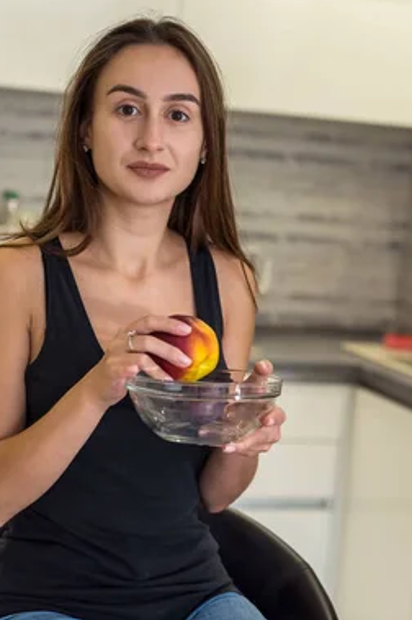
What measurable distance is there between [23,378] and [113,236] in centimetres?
26

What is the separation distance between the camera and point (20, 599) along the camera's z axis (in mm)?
1666

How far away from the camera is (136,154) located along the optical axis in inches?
69.1

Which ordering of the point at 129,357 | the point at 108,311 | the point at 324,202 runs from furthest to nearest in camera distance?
1. the point at 324,202
2. the point at 108,311
3. the point at 129,357

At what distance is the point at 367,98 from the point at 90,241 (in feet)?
6.05

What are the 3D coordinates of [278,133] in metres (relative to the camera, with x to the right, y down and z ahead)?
(0.21, -0.50, 3.88)

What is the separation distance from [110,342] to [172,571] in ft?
1.09

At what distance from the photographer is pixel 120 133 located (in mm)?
1762

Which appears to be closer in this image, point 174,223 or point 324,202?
point 174,223

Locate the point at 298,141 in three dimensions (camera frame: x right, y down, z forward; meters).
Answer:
(0.26, -0.48, 3.91)

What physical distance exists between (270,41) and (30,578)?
6.72 feet

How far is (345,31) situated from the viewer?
3.48 meters

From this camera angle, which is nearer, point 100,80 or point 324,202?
point 100,80

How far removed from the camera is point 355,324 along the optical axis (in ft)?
13.2

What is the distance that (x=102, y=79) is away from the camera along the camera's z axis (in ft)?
5.91

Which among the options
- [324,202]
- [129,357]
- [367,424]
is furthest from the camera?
[324,202]

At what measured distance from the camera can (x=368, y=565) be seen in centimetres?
333

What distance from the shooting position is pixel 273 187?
390 centimetres

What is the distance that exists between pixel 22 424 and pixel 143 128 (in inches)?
16.2

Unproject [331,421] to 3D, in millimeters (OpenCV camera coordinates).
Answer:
(312, 277, 3384)

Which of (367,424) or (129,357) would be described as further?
(367,424)

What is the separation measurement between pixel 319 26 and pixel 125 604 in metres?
2.11

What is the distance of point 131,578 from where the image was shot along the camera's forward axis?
1699 mm
